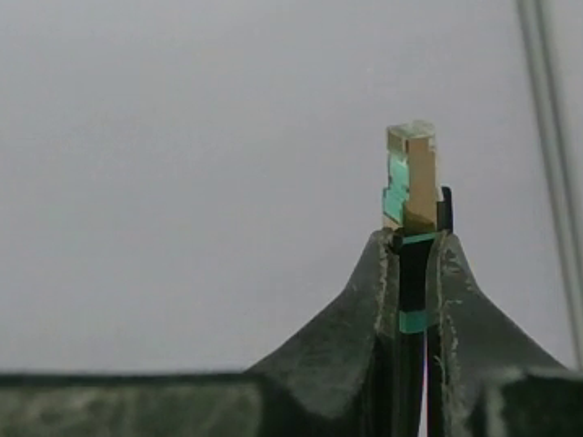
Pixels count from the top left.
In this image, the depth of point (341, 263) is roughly 827mm.
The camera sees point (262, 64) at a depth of 748mm.
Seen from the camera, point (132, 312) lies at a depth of 783mm.
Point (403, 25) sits 763mm from the camera.
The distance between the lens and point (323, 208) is 804mm.
